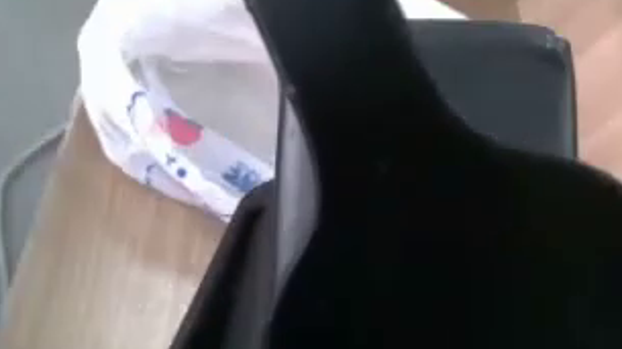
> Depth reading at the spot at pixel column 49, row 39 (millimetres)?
1421
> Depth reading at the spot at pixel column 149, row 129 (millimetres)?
408
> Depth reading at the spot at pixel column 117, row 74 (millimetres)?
407
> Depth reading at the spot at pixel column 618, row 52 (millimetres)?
705
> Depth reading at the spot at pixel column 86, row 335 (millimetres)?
371
